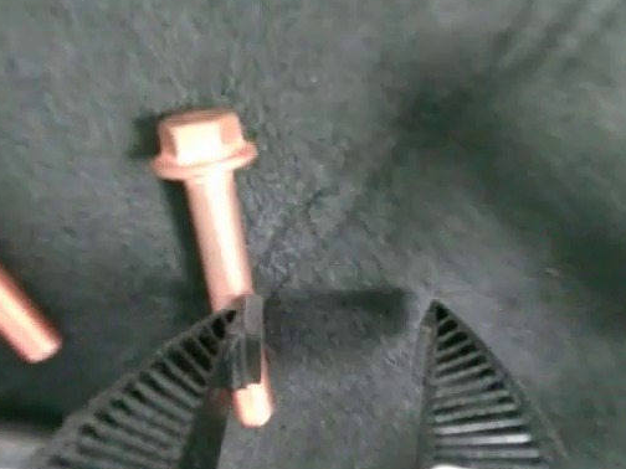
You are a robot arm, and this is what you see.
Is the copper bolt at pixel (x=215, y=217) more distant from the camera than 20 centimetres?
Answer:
Nope
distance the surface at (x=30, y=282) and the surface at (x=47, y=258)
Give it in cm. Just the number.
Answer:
0.8
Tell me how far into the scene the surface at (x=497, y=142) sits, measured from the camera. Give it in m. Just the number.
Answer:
0.111
